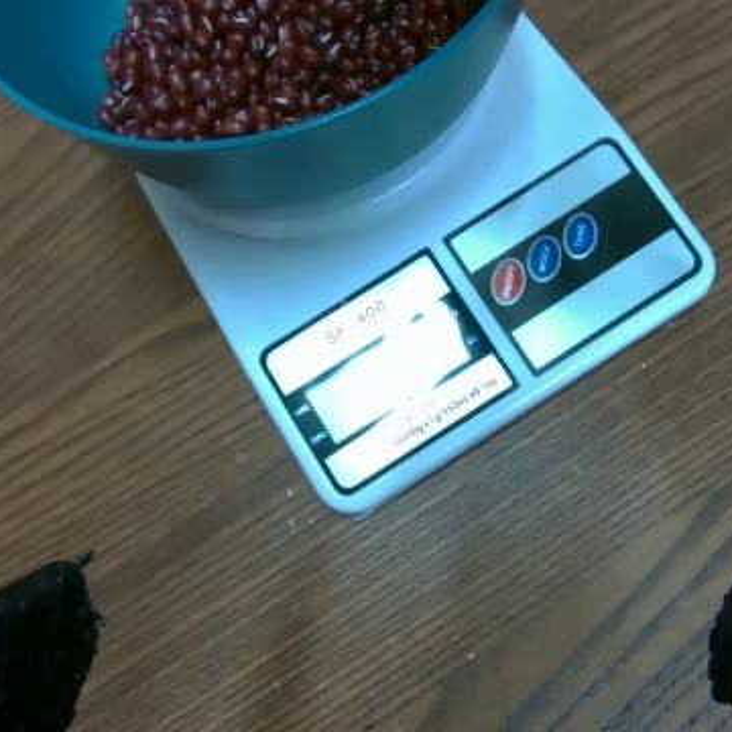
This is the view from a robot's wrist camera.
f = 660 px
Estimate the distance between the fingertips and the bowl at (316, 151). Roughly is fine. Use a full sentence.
Right now, the bowl at (316, 151) is 0.11 meters from the gripper tips.

